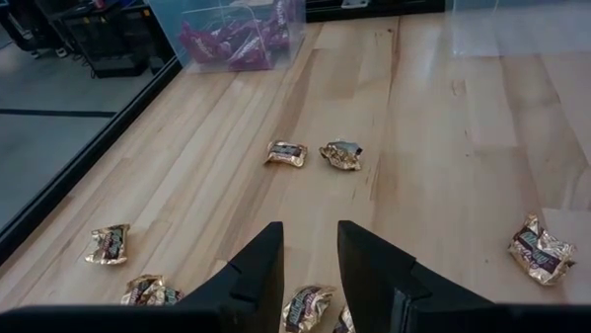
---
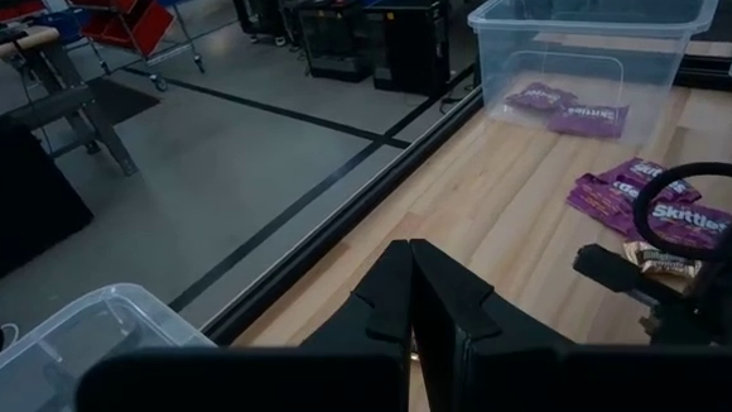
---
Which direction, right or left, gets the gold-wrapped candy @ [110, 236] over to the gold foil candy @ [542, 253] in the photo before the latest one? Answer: right
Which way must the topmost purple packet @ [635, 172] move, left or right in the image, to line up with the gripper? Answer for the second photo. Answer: left
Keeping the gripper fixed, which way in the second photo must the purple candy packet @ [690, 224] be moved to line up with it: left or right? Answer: left
